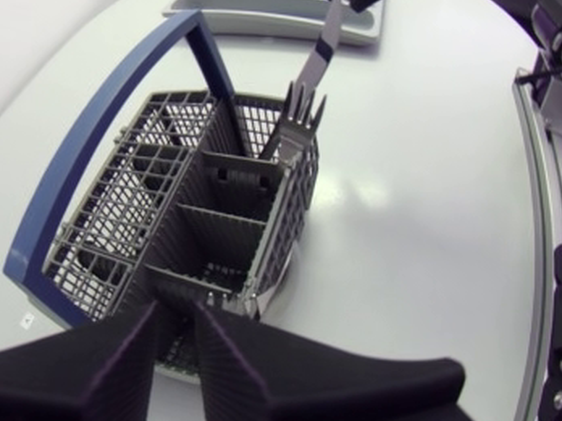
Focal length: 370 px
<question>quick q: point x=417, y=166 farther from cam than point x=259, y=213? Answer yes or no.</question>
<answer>Yes.</answer>
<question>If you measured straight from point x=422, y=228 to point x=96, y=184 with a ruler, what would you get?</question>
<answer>304mm.</answer>
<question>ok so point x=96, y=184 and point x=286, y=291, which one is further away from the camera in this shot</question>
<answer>Point x=286, y=291.</answer>
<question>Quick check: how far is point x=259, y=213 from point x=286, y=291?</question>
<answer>76mm.</answer>
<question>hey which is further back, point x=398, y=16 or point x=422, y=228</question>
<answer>Point x=398, y=16.</answer>
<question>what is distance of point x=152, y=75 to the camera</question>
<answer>531mm.</answer>
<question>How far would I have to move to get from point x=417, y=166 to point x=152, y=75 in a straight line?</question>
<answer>416mm.</answer>
